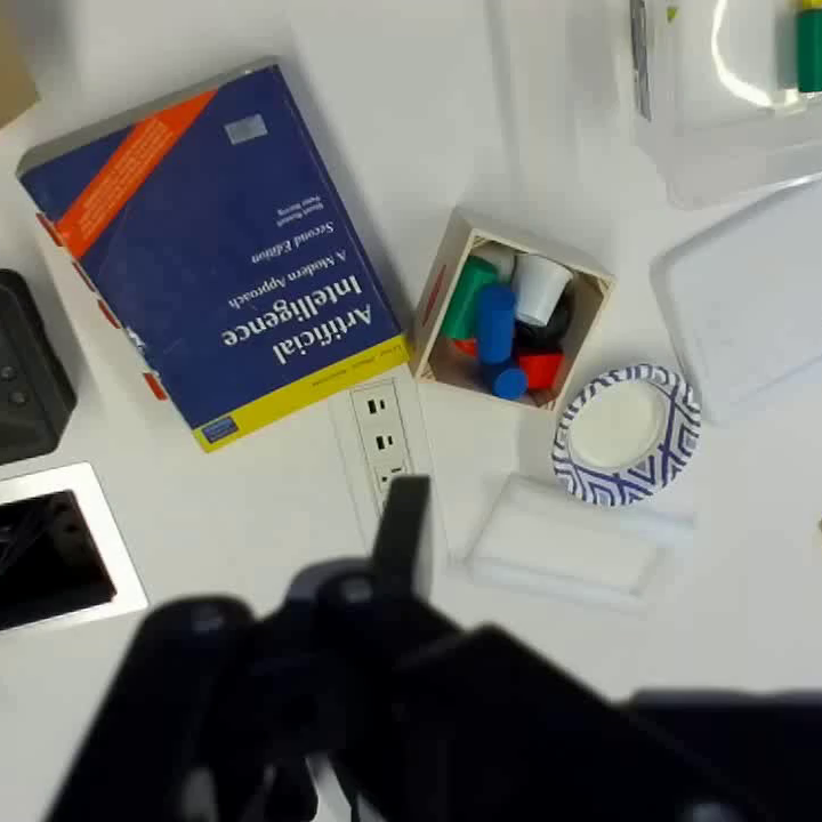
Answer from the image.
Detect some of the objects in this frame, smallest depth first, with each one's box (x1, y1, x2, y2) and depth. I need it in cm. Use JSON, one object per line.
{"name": "blue textbook", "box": [19, 64, 408, 451], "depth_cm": 58.9}
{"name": "blue cylinder", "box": [476, 284, 516, 364], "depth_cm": 62.6}
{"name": "white plastic cup", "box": [513, 253, 572, 328], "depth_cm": 65.1}
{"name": "cardboard box", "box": [413, 209, 613, 410], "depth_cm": 68.9}
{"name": "blue cylinder", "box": [481, 363, 529, 400], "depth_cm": 69.1}
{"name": "patterned paper bowl", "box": [551, 364, 701, 507], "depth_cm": 82.6}

